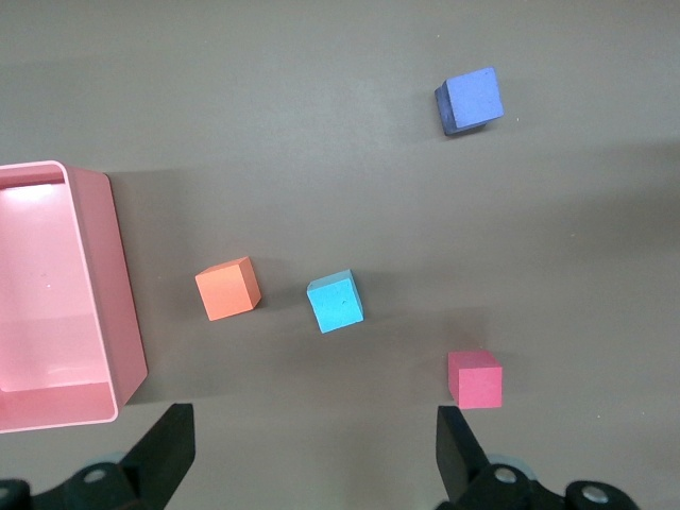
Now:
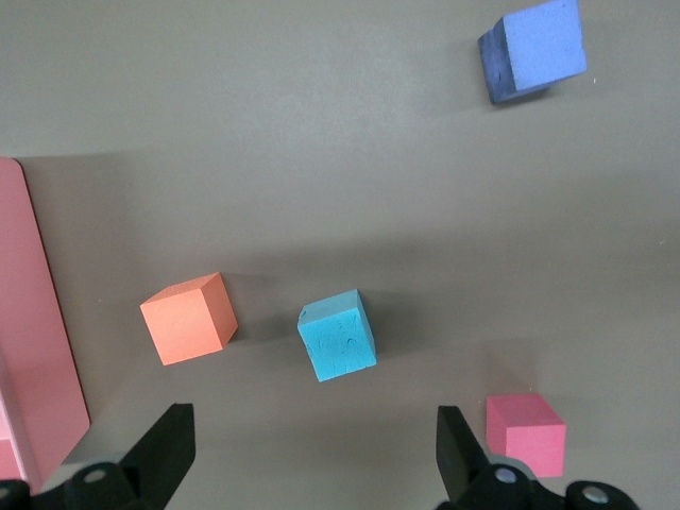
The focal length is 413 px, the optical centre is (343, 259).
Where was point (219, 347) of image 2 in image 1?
[250, 307]
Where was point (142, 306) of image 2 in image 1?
[197, 277]
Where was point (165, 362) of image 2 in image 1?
[211, 318]
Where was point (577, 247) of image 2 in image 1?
[511, 238]
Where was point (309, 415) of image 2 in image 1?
[314, 366]
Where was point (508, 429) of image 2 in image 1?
[460, 370]
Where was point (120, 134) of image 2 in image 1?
[180, 156]
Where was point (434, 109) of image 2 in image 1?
[404, 139]
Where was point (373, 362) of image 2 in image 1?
[361, 319]
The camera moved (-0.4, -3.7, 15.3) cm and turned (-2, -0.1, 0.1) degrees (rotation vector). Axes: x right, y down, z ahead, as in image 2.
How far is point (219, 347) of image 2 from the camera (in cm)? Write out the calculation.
In image 1: (250, 307)
Lens distortion: small
Corrected for the turn = (250, 307) rotated by (2, 0.1, -0.1) degrees = (251, 293)
Parallax in y = 293 - 347 = -54 px
Pixels from centre = 293 - 259 = 34 px
Depth = (focal length × move down - pixels from centre × move ahead) / parallax = (413 × (-3.7) - 34 × 15.3) / (-54) = (-1528.1 - 520.2) / (-54) = -2048.3 / (-54) = 37.9 cm
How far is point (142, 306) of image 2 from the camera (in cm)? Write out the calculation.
In image 1: (197, 277)
Lens distortion: small
Corrected for the turn = (197, 277) rotated by (2, 0.1, -0.1) degrees = (198, 263)
Parallax in x = 198 - 142 = 56 px
Pixels from centre = 198 - 343 = -145 px
Depth = (focal length × move right - pixels from centre × move ahead) / parallax = (413 × (-0.4) - (-145) × 15.3) / 56 = (-165.2 - (-2218.5)) / 56 = 2053.3 / 56 = 36.7 cm
